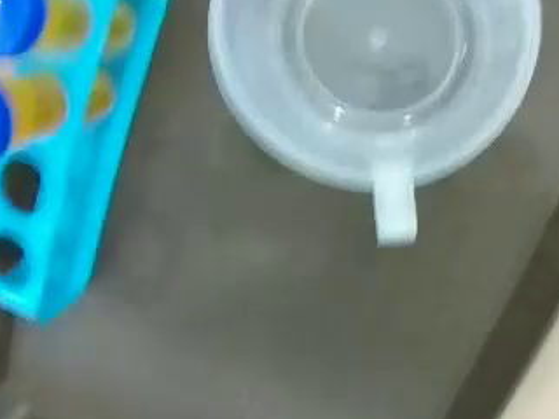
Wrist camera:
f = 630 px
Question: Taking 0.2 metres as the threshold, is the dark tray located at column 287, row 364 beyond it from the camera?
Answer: Yes.

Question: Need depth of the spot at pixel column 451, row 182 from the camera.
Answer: In this image, the depth of the spot at pixel column 451, row 182 is roughly 0.294 metres.

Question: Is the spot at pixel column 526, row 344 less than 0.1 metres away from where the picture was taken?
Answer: No.

